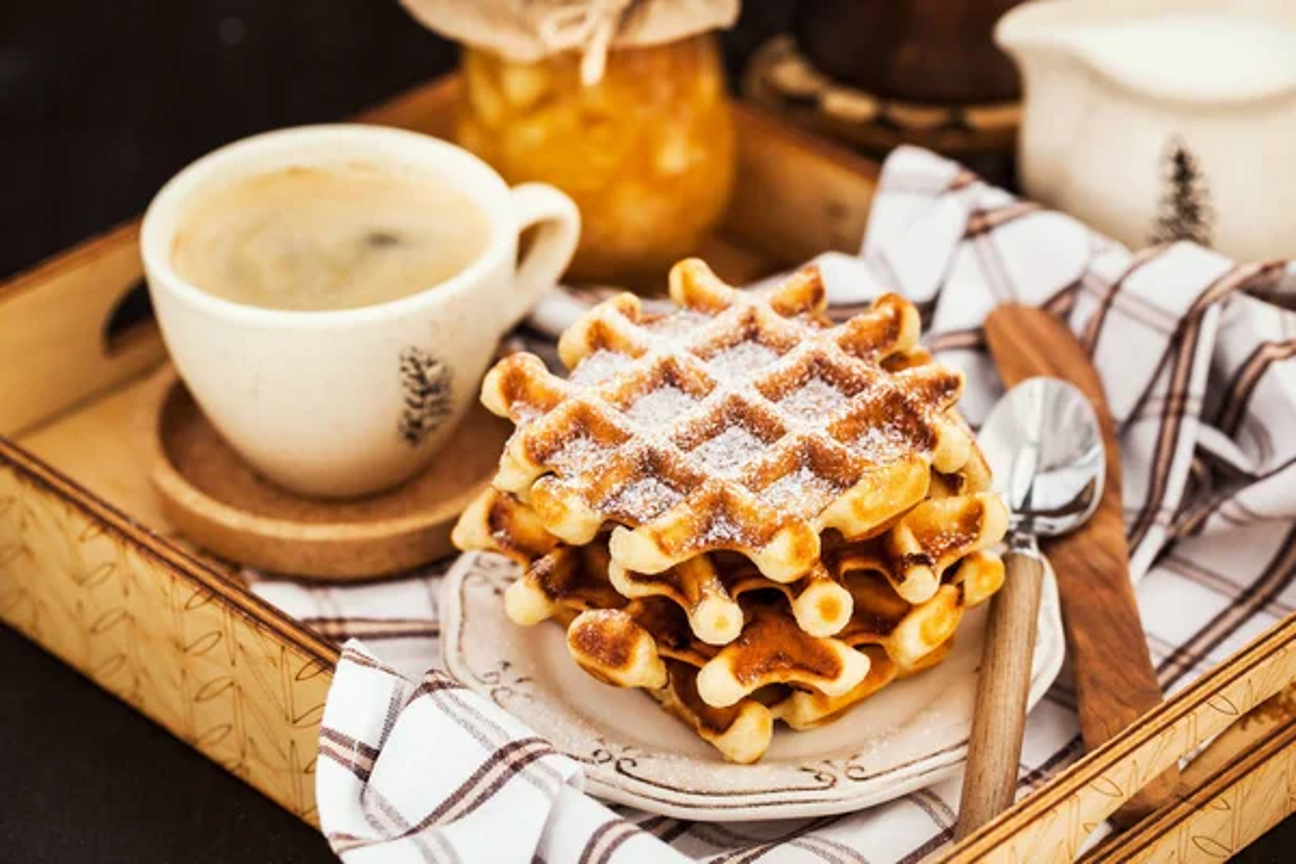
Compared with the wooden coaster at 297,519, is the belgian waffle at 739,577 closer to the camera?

yes

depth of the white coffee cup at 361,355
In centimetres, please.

76.4

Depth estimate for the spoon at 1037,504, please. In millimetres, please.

778

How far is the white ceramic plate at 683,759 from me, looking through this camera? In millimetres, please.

703

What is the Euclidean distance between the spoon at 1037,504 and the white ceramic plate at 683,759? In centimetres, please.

14.3

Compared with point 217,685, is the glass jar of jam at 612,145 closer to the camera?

no

